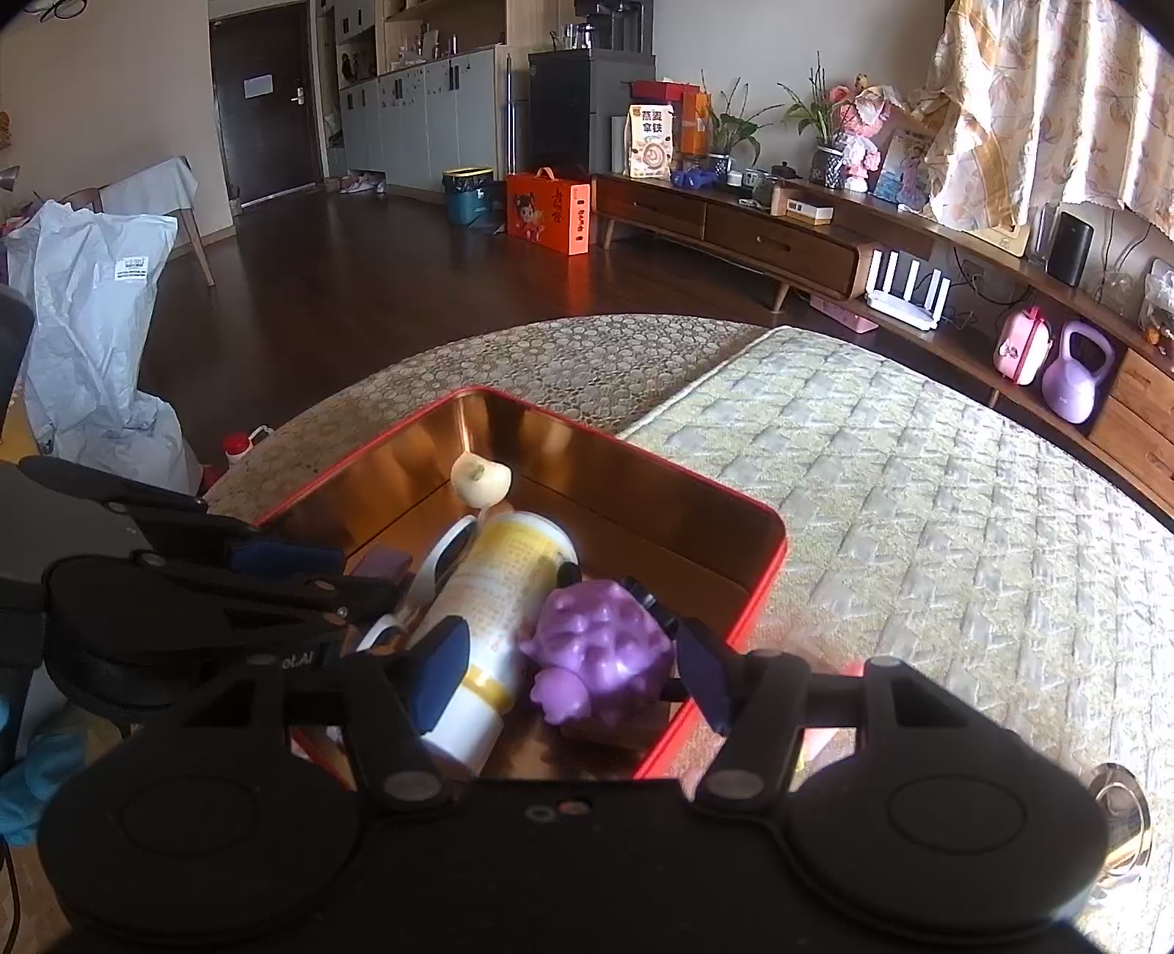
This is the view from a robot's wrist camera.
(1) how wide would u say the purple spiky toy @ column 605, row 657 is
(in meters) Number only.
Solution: 0.047
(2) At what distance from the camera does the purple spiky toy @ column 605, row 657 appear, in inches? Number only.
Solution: 6.5
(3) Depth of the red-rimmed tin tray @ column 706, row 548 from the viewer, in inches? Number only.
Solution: 9.7
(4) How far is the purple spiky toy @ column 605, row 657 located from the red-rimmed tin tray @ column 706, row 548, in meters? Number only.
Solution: 0.100
